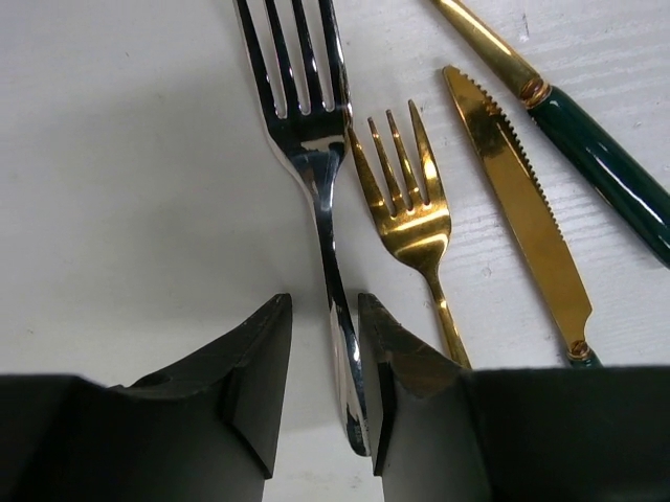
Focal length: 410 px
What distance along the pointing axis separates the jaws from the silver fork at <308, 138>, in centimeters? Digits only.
2.0
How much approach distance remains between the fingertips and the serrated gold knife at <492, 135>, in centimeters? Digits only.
2.3
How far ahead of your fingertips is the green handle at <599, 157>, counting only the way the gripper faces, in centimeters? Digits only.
1.5
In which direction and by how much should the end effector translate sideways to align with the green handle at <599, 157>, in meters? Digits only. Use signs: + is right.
+0.082
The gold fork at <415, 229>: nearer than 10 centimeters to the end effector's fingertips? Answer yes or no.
Yes
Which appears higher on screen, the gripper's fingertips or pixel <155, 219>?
Pixel <155, 219>
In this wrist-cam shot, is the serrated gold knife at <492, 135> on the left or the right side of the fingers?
right
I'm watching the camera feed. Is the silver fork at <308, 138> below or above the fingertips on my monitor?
Above
